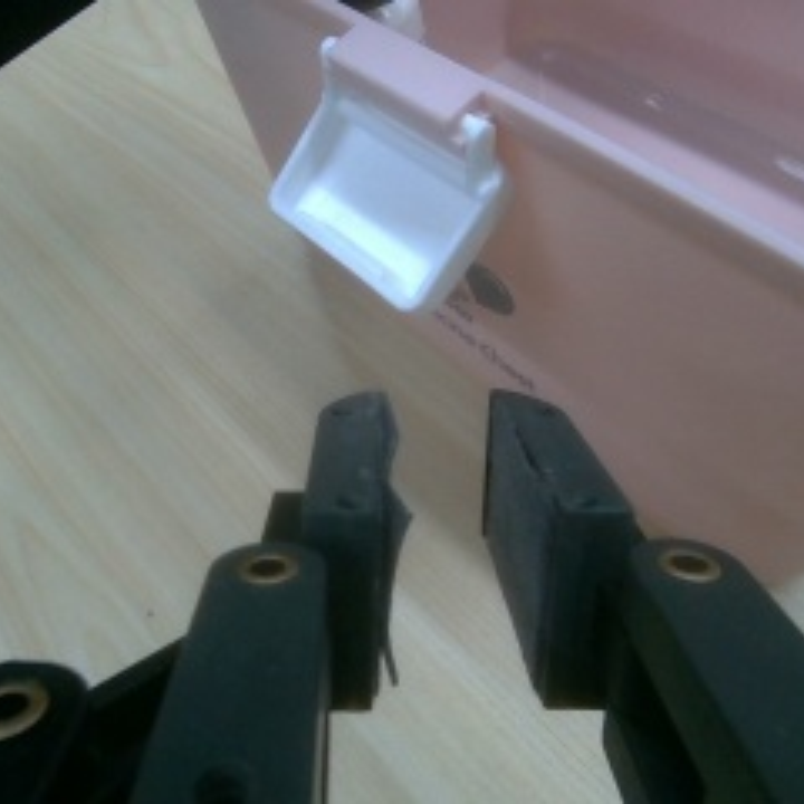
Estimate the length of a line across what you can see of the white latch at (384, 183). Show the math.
Physical size: about 4.0 cm
Opposite edges: (345, 262), (445, 61)
Apparent size = sqrt((445 - 345)^2 + (262 - 61)^2) = 225 px
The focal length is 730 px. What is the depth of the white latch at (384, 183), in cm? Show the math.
Distance from the camera = focal length * physical size / apparent size = 730 * 4.0 / 225 = 13.0 cm
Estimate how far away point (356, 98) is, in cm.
13.7
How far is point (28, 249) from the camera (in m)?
0.313
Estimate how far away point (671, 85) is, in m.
0.281
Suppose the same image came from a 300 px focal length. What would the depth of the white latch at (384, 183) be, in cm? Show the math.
Distance from the camera = focal length * physical size / apparent size = 300 * 4.0 / 225 = 5.3 cm
